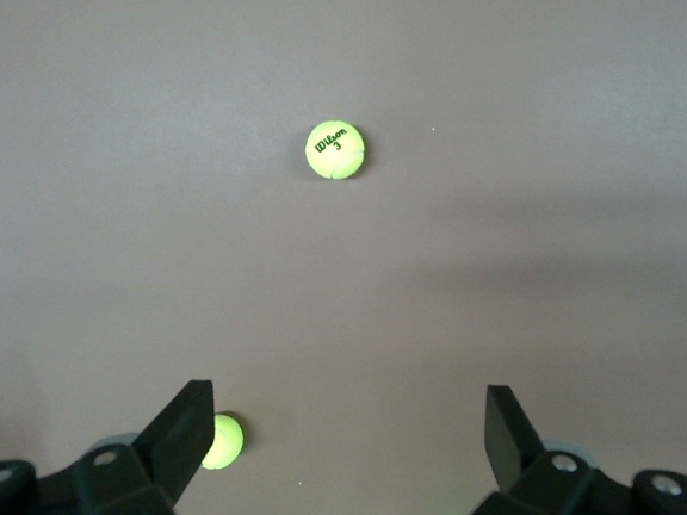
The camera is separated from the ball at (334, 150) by 52.3 cm.
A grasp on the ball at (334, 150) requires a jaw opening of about 6.8 cm.
